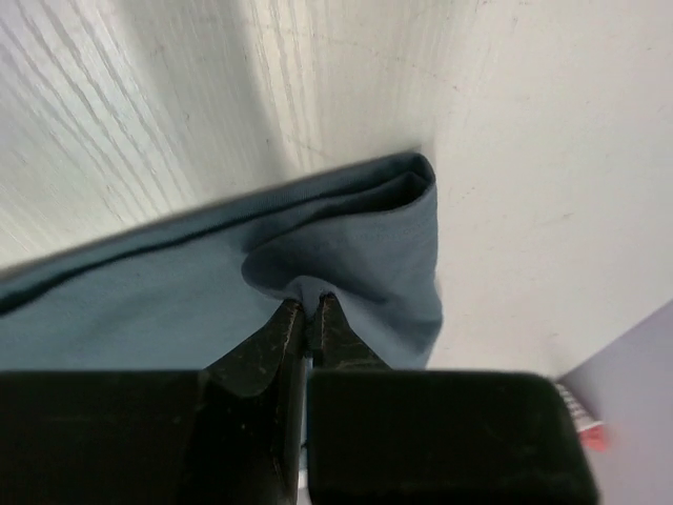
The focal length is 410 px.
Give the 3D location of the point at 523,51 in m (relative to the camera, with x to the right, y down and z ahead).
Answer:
(0.061, -0.064, 0.128)

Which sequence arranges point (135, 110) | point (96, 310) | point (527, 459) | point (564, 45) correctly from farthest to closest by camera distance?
point (96, 310) > point (564, 45) > point (135, 110) > point (527, 459)

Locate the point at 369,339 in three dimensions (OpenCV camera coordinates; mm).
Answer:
(22, 45, 222)

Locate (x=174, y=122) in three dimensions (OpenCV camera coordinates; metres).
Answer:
(-0.042, -0.037, 0.112)

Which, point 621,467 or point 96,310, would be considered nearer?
point 96,310

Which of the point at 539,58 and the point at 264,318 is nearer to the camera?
the point at 539,58

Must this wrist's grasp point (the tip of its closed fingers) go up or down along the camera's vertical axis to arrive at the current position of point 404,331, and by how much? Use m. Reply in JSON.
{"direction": "down", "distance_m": 0.026}

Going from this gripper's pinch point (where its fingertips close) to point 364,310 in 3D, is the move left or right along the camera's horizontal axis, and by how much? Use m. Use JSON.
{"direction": "right", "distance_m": 0.023}

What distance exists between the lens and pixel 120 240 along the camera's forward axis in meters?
0.139

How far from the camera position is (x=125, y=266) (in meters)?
0.148

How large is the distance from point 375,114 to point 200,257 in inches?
3.23

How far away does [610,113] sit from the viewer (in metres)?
0.165

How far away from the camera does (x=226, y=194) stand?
0.454 ft

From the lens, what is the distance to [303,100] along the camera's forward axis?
11.9cm

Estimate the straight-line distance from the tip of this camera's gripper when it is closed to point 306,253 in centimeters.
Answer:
2.5

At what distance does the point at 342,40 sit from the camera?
10.8 centimetres

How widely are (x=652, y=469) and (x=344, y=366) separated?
2.632ft

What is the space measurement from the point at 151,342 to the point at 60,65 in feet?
0.440

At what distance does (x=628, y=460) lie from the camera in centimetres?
67.1

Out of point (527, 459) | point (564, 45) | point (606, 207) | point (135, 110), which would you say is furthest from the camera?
point (606, 207)

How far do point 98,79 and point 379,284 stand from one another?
0.450 ft

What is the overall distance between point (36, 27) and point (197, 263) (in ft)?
0.294

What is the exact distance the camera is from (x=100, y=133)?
0.108 meters

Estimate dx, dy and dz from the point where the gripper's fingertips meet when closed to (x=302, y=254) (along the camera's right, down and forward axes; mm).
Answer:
(-5, -18, 17)

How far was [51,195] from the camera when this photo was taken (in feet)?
0.389

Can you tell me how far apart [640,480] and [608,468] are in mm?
62

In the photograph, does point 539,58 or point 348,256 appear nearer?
point 539,58
